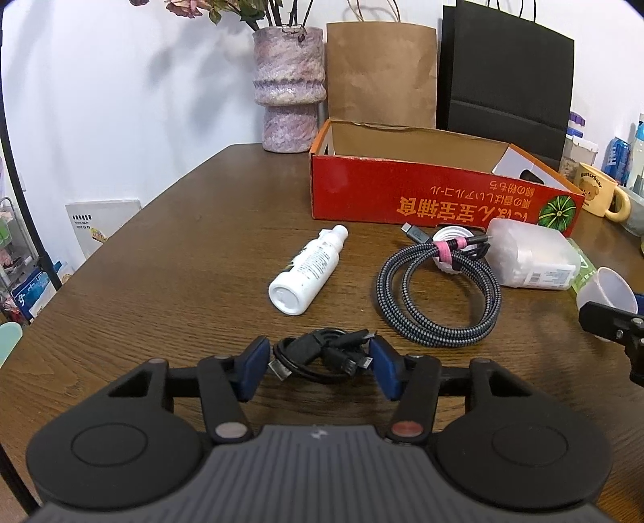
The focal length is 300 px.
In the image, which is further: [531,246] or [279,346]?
[531,246]

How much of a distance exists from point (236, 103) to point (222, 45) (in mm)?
149

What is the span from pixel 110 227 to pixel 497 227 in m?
1.062

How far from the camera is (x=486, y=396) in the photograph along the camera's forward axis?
6.9 centimetres

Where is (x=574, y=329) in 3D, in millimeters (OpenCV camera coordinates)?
(212, 51, 181)

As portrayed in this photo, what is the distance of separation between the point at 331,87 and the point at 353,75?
49 millimetres

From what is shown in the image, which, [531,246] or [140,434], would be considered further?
[531,246]

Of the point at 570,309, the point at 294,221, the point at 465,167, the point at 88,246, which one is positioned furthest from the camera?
the point at 88,246

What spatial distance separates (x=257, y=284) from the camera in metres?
0.232

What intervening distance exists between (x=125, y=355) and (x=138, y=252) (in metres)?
0.138

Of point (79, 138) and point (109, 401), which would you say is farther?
point (79, 138)

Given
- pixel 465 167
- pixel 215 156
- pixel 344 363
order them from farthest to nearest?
pixel 215 156, pixel 465 167, pixel 344 363

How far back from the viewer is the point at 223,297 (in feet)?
0.720

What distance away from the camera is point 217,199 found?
364 mm

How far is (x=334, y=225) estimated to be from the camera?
1.007 ft

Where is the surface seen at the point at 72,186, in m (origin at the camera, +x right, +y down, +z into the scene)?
(-0.878, -0.290, 0.763)

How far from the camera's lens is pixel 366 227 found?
0.304 metres

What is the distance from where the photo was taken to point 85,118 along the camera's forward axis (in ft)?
2.001

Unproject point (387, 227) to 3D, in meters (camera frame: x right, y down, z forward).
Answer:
(0.069, -0.043, 0.304)

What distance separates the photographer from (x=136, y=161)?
0.692m

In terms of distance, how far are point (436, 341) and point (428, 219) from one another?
16.3cm

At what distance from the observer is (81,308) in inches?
7.97

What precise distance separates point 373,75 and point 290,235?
0.382 metres
